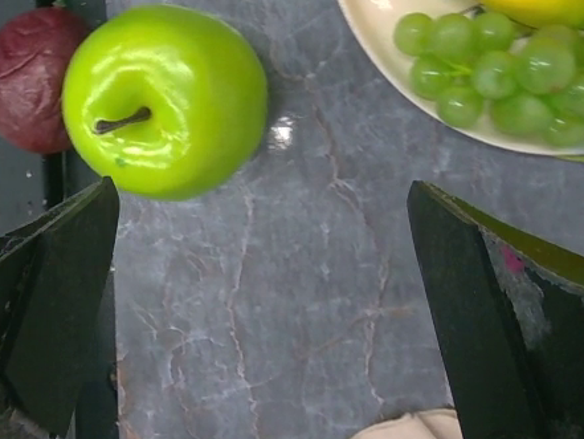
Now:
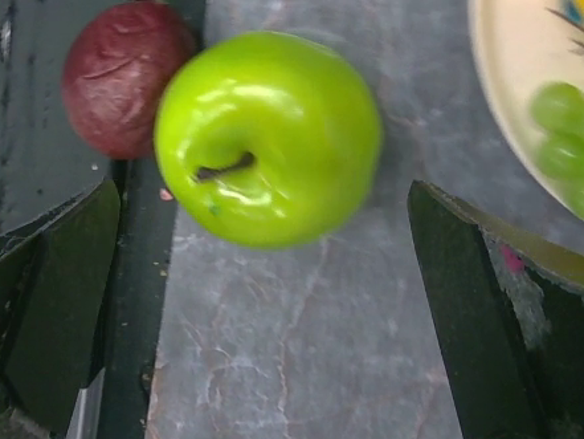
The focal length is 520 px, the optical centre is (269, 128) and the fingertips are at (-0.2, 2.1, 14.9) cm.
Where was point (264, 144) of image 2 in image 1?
[157, 97]
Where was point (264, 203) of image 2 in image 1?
[165, 151]
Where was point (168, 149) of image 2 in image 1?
[74, 115]
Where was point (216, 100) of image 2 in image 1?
[109, 65]
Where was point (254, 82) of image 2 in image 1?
[143, 44]
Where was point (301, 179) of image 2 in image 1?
[194, 122]
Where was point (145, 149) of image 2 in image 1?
[63, 138]
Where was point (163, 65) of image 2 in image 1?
[65, 56]
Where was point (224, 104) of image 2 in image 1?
[116, 65]
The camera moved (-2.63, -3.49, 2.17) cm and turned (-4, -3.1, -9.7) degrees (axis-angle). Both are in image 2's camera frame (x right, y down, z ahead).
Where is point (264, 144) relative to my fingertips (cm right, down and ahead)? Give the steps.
Match in image 1: (157, 97)
Lens distortion: small
Corrected for the turn = (157, 97) rotated by (4, 3.1, 9.7) degrees = (195, 45)
Shift in y = 45 - 144 = -99 px
Pixels from centre = 45 - 128 = -83 px
Depth = (focal length × move down - pixels from centre × move ahead) / shift = (520 × (-3.49) - (-83) × 2.17) / (-99) = (-1814.8 - (-180.11)) / (-99) = -1634.69 / (-99) = 16.5 cm
Right of the camera = (x - centre x) × depth / focal length = (264 - 269) × 16.5 / 520 = -0.2 cm
Down from the camera = (y - centre y) × depth / focal length = (144 - 128) × 16.5 / 520 = 0.5 cm
Offset = (right, down, depth) - fingertips = (-0.2, 0.5, 16.5) - (-0.2, 2.1, 14.9) = (0.0, -1.6, 1.6) cm
Would the fingertips close on that exact spot? no
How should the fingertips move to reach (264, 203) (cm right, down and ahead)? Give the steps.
Match in image 1: (165, 151)
Lens distortion: small
Corrected for the turn = (165, 151) rotated by (4, 3.1, 9.7) degrees = (195, 99)
Shift in y = 99 - 203 = -104 px
Pixels from centre = 99 - 128 = -29 px
Depth = (focal length × move down - pixels from centre × move ahead) / shift = (520 × (-3.49) - (-29) × 2.17) / (-104) = (-1814.8 - (-62.93)) / (-104) = -1751.87 / (-104) = 16.8 cm
Right of the camera = (x - centre x) × depth / focal length = (264 - 269) × 16.8 / 520 = -0.2 cm
Down from the camera = (y - centre y) × depth / focal length = (203 - 128) × 16.8 / 520 = 2.4 cm
Offset = (right, down, depth) - fingertips = (-0.2, 2.4, 16.8) - (-0.2, 2.1, 14.9) = (0.0, 0.3, 1.9) cm
Would the fingertips close on that exact spot? maybe
